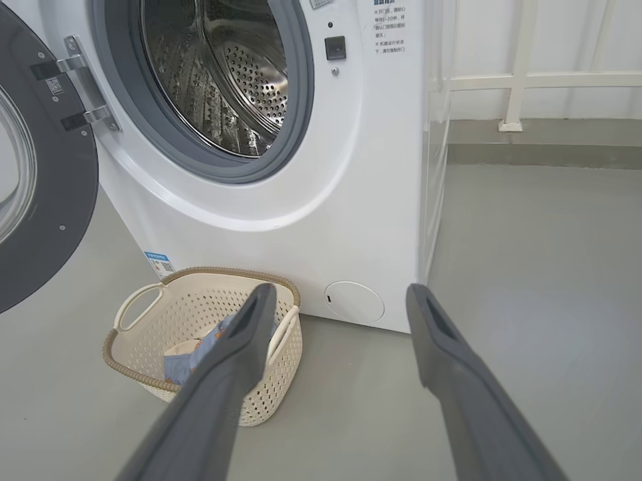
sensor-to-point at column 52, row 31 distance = 0.443 metres
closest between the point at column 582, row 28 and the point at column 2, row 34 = the point at column 2, row 34
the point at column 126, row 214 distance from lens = 0.630 metres
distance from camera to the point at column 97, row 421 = 0.545 metres
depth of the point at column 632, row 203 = 0.770 metres
